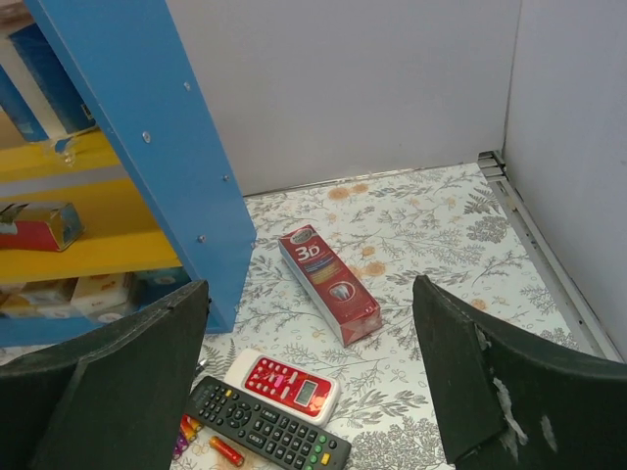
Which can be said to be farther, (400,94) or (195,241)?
(400,94)

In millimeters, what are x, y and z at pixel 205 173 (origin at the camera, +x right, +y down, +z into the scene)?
(-135, -82, 479)

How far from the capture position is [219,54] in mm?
602

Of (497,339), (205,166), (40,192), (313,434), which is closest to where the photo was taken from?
(497,339)

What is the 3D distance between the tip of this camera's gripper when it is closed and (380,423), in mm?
302

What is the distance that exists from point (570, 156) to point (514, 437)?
504 mm

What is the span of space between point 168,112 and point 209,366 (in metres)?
0.305

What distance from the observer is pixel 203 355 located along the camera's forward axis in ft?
1.621

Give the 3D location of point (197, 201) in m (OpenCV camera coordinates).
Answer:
(-0.137, -0.045, 0.452)

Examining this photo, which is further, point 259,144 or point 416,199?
point 259,144

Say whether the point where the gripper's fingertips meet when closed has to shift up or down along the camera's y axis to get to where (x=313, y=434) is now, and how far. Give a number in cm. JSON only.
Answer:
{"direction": "down", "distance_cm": 17.3}

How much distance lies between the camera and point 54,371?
0.062 m

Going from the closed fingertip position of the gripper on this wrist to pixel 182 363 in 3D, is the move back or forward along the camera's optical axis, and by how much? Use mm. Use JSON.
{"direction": "back", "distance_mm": 30}

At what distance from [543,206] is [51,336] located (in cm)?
74.6

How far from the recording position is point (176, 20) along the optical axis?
56.9cm

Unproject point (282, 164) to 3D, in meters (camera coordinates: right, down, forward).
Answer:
(-0.060, -0.142, 0.736)

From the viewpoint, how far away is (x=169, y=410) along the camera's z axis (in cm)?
10.9

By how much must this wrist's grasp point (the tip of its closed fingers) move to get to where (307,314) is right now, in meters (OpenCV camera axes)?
(-0.008, 0.081, 0.362)

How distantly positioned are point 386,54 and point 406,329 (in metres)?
0.419

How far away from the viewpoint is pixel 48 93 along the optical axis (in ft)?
1.163

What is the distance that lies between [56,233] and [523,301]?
57.4 cm

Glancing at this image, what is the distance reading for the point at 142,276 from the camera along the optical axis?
1.853 ft

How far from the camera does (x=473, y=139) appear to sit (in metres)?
0.691

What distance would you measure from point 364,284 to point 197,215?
23.9 centimetres

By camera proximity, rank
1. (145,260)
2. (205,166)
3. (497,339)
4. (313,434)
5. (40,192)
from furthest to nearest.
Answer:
(40,192), (205,166), (145,260), (313,434), (497,339)

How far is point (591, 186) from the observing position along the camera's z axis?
1.429 feet

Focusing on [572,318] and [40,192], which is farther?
[40,192]
